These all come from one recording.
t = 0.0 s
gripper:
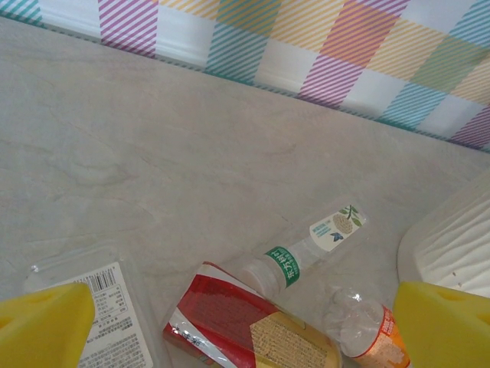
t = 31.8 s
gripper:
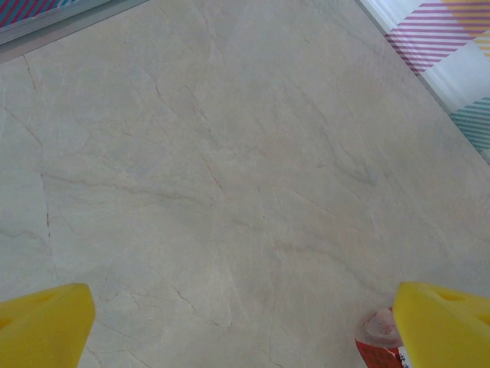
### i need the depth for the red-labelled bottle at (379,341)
270 mm

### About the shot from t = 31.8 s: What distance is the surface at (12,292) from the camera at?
201 mm

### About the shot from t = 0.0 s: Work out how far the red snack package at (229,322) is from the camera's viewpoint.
230 mm

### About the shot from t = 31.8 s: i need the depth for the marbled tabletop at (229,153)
301 mm

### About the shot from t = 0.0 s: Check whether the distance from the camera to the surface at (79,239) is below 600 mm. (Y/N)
Y

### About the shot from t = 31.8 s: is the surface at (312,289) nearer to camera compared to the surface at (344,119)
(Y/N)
Y

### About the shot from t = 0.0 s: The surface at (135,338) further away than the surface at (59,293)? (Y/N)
Y

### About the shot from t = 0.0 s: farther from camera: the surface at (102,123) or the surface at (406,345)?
the surface at (102,123)

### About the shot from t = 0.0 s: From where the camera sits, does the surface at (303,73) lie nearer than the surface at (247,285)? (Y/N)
N

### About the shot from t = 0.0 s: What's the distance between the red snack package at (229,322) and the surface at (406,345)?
163 mm

